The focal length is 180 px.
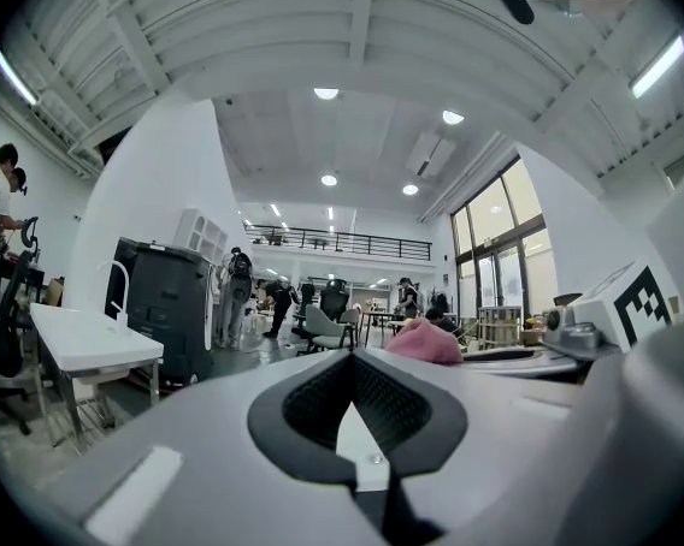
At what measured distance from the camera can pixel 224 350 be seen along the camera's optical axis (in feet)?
6.97

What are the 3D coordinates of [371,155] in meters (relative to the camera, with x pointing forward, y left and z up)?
(5.272, -0.960, 3.885)

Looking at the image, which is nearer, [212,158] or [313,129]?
[212,158]

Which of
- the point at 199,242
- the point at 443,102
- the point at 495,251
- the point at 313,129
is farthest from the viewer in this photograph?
the point at 313,129

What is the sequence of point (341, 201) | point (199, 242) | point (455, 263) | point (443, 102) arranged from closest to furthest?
point (199, 242)
point (443, 102)
point (455, 263)
point (341, 201)

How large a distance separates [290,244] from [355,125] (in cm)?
477.0

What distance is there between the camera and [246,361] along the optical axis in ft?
6.32

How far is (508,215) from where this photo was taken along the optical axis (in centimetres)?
344.3

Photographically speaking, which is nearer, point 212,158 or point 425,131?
point 212,158

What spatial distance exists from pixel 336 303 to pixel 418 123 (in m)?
5.21

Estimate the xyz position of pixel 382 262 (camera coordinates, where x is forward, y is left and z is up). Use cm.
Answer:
(651.3, -146.9, 36.9)

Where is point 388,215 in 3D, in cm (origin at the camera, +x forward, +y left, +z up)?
(714.5, -191.6, 236.8)

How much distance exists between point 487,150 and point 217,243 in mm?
6422

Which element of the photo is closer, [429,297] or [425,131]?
[425,131]

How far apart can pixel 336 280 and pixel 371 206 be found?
5360 millimetres

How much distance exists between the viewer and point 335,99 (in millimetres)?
3526

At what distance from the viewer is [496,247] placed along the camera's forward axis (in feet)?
12.74

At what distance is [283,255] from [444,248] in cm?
581.6

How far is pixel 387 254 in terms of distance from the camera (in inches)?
272.20

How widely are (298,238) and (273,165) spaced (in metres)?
2.99

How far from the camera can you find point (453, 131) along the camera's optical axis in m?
3.73

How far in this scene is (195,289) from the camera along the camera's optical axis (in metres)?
1.12

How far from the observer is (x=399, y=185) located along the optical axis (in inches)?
249.28
